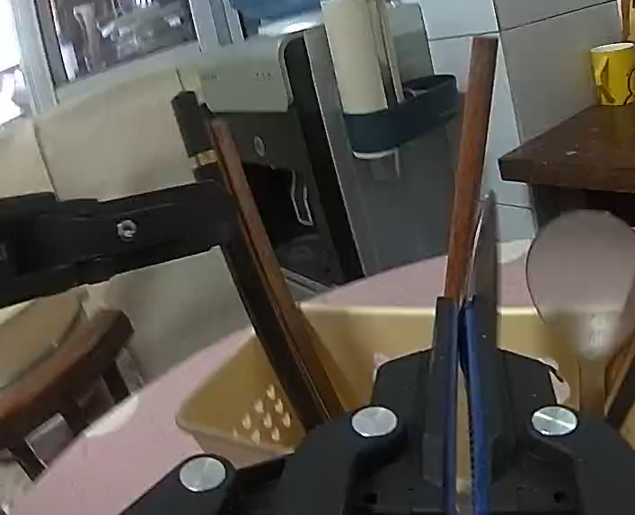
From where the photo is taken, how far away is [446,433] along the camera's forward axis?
81 millimetres

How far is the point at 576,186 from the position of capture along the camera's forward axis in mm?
686

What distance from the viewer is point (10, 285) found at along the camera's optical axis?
0.09 meters

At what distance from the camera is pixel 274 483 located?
7.9 cm

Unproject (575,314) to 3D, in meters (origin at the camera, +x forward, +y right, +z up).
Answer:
(0.129, 0.064, -0.016)

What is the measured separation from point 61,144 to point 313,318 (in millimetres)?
873

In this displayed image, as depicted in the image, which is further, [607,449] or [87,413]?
[87,413]

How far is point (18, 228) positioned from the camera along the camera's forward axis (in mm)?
91

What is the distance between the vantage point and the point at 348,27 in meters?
0.70

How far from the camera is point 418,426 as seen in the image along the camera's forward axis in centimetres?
8.5

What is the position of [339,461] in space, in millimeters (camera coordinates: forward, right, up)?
(76, 2, -29)

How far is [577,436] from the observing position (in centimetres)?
7.3

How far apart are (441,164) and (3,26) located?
895 mm

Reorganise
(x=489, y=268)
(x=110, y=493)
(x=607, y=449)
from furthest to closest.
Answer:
(x=110, y=493)
(x=489, y=268)
(x=607, y=449)

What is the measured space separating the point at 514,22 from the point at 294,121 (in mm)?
375

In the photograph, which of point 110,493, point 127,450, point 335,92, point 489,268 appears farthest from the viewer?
point 335,92

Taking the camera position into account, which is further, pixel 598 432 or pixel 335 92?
pixel 335 92

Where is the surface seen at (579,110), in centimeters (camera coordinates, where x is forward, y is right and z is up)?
(88.3, 46.5, 26.0)

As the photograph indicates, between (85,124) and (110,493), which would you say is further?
(85,124)

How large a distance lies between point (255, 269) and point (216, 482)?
9.6 centimetres

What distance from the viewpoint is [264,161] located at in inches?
36.80

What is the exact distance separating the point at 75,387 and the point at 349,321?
45.1 centimetres

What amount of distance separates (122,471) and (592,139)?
738 mm
